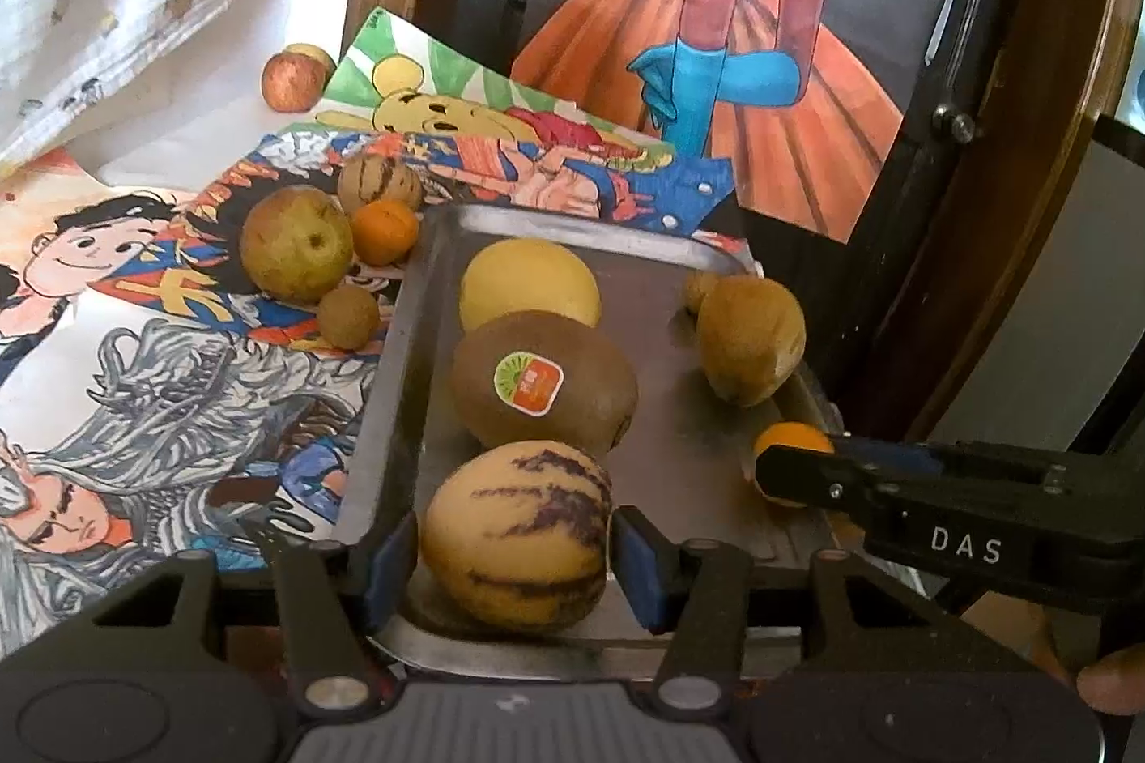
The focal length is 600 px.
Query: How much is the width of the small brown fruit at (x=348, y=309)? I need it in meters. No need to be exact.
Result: Approximately 0.03 m.
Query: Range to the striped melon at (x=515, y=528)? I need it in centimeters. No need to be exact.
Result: Approximately 14 cm.
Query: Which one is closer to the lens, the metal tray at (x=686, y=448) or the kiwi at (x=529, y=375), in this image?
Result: The kiwi.
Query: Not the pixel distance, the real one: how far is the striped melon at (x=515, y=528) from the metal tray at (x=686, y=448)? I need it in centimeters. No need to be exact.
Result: Approximately 13 cm.
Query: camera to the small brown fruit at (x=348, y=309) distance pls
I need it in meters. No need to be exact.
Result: Approximately 0.24 m.
